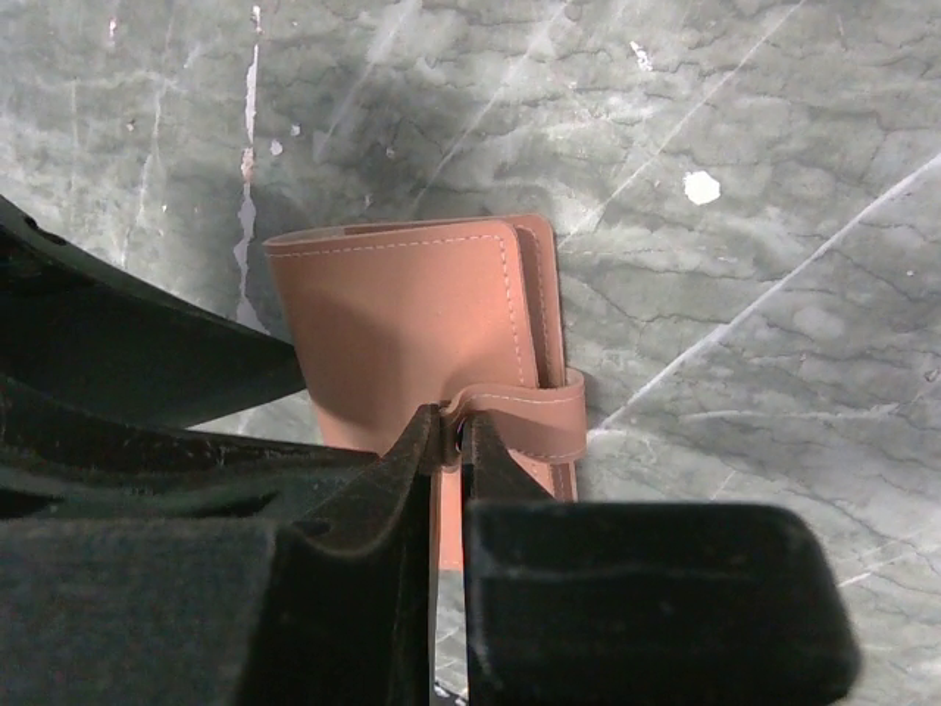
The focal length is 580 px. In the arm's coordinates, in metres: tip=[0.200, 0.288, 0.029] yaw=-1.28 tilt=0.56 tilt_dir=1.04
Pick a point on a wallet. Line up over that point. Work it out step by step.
Wallet: at (409, 315)
Spot straight below the gripper: (497, 379)
Gap right in the image ≈ -0.018 m
Gap up in the image ≈ 0.024 m
Image right, in the arm's axes = (cos(yaw), sin(yaw)) = (cos(-1.28), sin(-1.28)) = (0.287, -0.958)
Image up, in the arm's axes = (-sin(yaw), cos(yaw)) = (0.958, 0.287)
Move = gap right × image right + gap up × image up = -0.018 × (0.287, -0.958) + 0.024 × (0.958, 0.287) = (0.018, 0.024) m
New position = tip + move = (0.200, 0.288) + (0.018, 0.024) = (0.218, 0.312) m
Distance to move = √(0.018² + 0.024²) = 0.030 m
Lined up already (within 0.02 m)? 0.030 ≥ 0.02, so no
